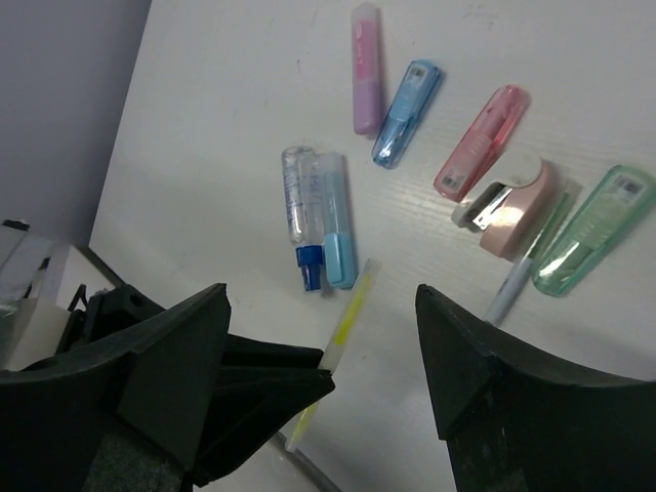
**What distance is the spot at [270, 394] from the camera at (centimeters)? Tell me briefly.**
The estimated depth of the spot at [270, 394] from the camera is 20.8 centimeters.

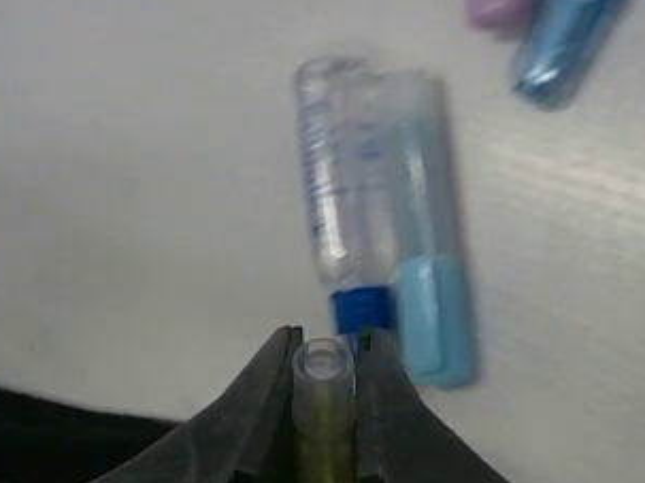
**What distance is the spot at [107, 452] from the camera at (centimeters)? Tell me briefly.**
The estimated depth of the spot at [107, 452] from the camera is 20.0 centimeters.

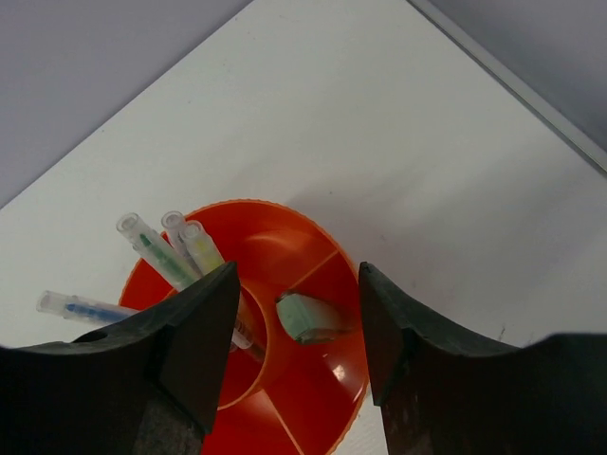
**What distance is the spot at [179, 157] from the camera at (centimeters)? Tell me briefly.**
The estimated depth of the spot at [179, 157] from the camera is 34.4 centimeters.

